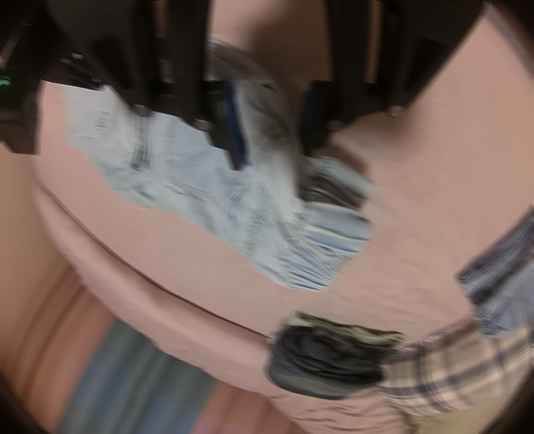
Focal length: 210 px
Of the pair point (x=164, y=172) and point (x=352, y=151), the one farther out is point (x=164, y=172).
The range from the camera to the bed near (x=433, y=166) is 114 mm.
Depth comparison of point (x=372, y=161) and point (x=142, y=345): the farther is point (x=142, y=345).
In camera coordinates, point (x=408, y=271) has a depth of 189 mm.
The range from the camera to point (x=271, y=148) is 93 mm.
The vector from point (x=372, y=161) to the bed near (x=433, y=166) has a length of 53 mm.
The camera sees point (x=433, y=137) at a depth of 102 mm.
